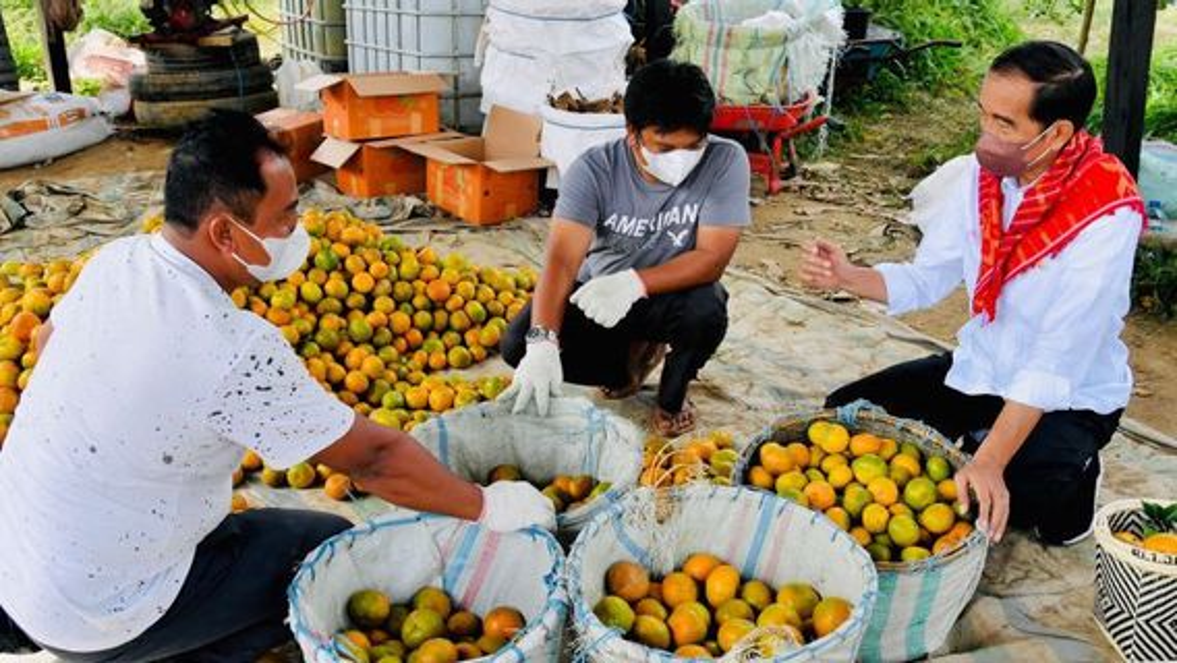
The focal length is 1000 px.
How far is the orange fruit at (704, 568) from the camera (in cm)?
242.4
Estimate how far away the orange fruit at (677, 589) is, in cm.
235.2
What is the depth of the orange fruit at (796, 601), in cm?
231.1
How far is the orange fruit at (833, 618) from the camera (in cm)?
219.3
